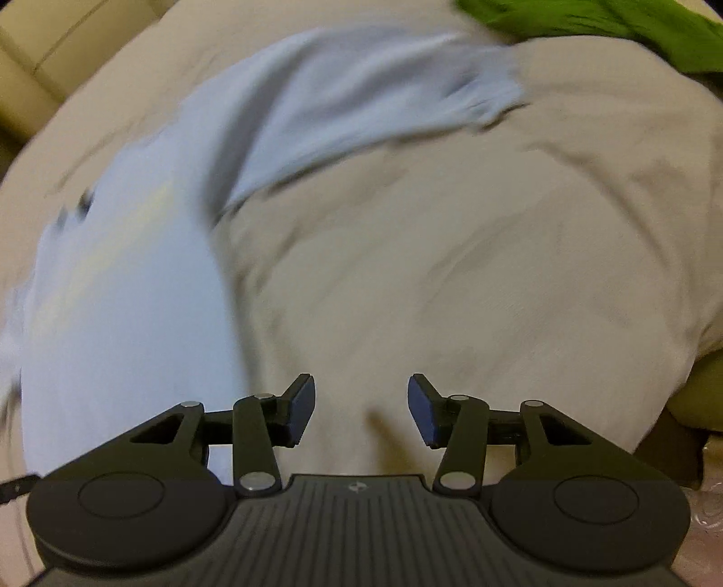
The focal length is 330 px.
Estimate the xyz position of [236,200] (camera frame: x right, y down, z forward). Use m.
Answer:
(-0.135, -0.124, 0.352)

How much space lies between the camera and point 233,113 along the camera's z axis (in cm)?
34.9

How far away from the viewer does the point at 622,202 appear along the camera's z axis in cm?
20.5

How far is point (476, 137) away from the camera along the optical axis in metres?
0.290

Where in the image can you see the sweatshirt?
[123,279]

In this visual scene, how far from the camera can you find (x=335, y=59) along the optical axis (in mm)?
326

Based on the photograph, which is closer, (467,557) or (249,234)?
(467,557)

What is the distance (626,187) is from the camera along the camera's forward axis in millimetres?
201

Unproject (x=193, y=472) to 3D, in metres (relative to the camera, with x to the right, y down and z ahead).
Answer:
(-0.033, 0.033, 0.057)

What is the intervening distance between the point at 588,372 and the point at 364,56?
0.408 meters

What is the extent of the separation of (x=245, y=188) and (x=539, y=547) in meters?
0.392

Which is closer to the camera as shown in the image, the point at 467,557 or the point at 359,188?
the point at 467,557

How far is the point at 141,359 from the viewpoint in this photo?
0.306 metres

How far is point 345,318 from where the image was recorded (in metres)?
0.281

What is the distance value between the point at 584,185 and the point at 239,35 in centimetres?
51.7

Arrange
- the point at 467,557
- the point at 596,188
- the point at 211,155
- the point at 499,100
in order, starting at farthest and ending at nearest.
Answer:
the point at 211,155 > the point at 499,100 > the point at 596,188 > the point at 467,557

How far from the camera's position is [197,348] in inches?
12.12

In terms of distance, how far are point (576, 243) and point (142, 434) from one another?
0.940 ft
